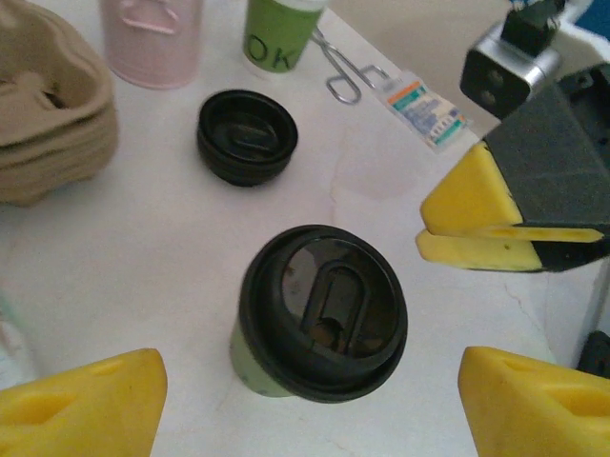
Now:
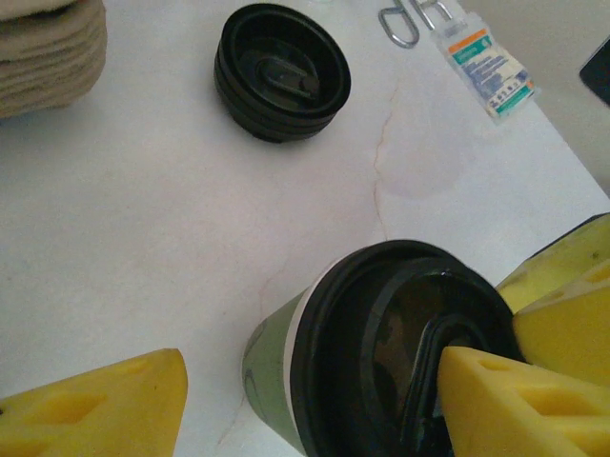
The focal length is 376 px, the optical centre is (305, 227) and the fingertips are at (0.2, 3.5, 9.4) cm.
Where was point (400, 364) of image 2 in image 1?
[299, 288]
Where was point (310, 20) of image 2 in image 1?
[263, 96]
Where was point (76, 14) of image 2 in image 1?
[100, 116]
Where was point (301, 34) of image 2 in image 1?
[257, 106]
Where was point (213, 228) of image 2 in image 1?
[203, 254]
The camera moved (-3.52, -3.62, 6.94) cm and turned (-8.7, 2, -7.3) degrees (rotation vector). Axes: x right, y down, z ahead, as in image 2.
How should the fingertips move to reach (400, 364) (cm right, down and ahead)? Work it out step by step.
Same point in image 1: (299, 288)
Lens distortion: small
Without the rotation = (299, 288) rotated by (8.7, -2, 7.3) degrees = (282, 229)
Shift in y = 229 - 364 = -135 px
Pixels from centre = 229 - 227 = 2 px
Depth = (focal length * move down - pixels from centre * move ahead) / shift = (376 * (-3.62) - 2 * 6.94) / (-135) = (-1361.12 - 13.88) / (-135) = -1375 / (-135) = 10.2 cm
Right of the camera = (x - centre x) * depth / focal length = (400 - 305) * 10.2 / 376 = 2.6 cm
Down from the camera = (y - centre y) * depth / focal length = (364 - 227) * 10.2 / 376 = 3.7 cm
Offset = (right, down, depth) - fingertips = (2.6, 3.7, 10.2) - (0.2, 3.5, 9.4) = (2.4, 0.2, 0.8) cm
Between the fingers? maybe
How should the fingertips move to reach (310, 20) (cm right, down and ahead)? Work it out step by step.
Same point in image 1: (263, 96)
Lens distortion: small
Without the rotation = (263, 96) rotated by (8.7, -2, 7.3) degrees = (268, 22)
Shift in x = 268 - 310 = -42 px
Pixels from centre = 268 - 305 = -37 px
Depth = (focal length * move right - pixels from centre * move ahead) / shift = (376 * (-3.52) - (-37) * 6.94) / (-42) = (-1323.52 - (-256.78)) / (-42) = -1066.74 / (-42) = 25.4 cm
Right of the camera ~ 0.3 cm
Down from the camera ~ -14.2 cm
Offset = (right, down, depth) - fingertips = (0.3, -14.2, 25.4) - (0.2, 3.5, 9.4) = (0.1, -17.7, 16.0) cm
Between the fingers? no
